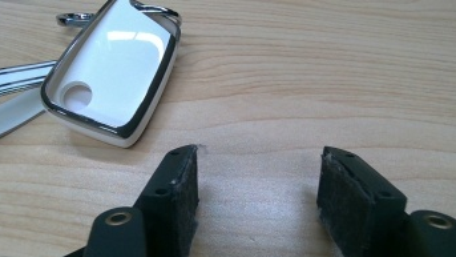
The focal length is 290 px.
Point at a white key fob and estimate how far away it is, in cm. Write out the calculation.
Pixel: (105, 83)
Endpoints: (69, 48), (162, 90)
Apparent size = sqrt((162 - 69)^2 + (90 - 48)^2) = 102 px
Real size: about 4.1 cm
Distance = focal length * real size / apparent size = 290 * 4.1 / 102 = 11.7 cm
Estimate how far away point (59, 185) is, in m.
0.113
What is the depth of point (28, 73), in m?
0.125
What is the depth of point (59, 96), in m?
0.113
